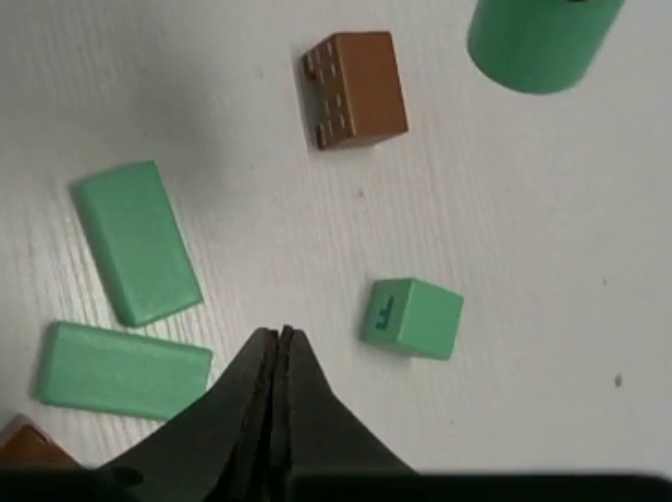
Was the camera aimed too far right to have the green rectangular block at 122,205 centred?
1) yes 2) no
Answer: 1
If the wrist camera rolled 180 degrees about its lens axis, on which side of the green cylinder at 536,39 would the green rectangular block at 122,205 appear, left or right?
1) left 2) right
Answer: 2
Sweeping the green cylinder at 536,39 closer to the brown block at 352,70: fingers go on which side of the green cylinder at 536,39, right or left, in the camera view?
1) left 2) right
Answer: 2
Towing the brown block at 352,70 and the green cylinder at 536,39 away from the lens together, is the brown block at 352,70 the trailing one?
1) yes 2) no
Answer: 2
